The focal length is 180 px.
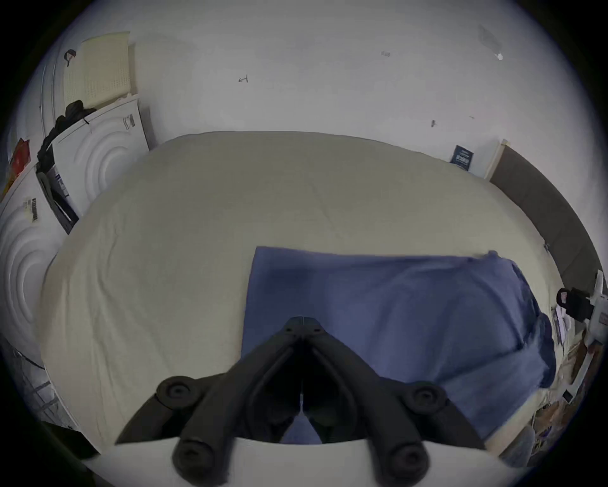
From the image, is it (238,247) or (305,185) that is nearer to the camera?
(238,247)

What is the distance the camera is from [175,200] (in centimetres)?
32.3

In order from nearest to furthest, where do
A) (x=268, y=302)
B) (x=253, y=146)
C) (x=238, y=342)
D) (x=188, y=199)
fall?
(x=238, y=342) < (x=268, y=302) < (x=188, y=199) < (x=253, y=146)

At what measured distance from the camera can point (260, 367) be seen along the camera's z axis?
6.0 centimetres

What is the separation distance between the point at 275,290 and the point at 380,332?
134 millimetres

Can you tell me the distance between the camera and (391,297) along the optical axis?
0.210m

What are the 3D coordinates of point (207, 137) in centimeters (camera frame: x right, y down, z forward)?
(-45.9, -50.5, 67.3)

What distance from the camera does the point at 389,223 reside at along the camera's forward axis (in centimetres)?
30.8

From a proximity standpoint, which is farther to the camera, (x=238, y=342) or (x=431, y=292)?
(x=431, y=292)

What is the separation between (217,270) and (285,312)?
108mm

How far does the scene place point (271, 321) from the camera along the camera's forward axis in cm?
18.5

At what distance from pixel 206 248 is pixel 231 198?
4.94 inches

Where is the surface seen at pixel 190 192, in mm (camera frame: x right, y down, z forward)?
(-257, -116, 342)

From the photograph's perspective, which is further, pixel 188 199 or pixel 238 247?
pixel 188 199

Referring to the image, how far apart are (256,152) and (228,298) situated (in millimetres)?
474

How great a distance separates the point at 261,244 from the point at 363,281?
15.1cm

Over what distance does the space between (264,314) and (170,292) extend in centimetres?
13.7

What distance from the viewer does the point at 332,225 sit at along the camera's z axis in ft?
0.959

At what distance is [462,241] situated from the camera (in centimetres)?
29.6

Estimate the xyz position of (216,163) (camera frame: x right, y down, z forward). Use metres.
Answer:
(-0.256, -0.233, 0.446)

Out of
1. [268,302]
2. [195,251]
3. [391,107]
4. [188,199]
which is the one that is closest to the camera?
[268,302]

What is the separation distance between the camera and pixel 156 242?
0.245 metres

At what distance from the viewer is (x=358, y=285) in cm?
21.7
